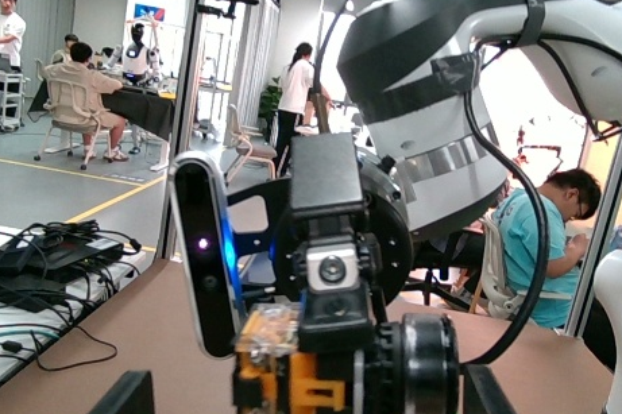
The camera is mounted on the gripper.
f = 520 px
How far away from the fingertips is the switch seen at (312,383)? 6 mm away.
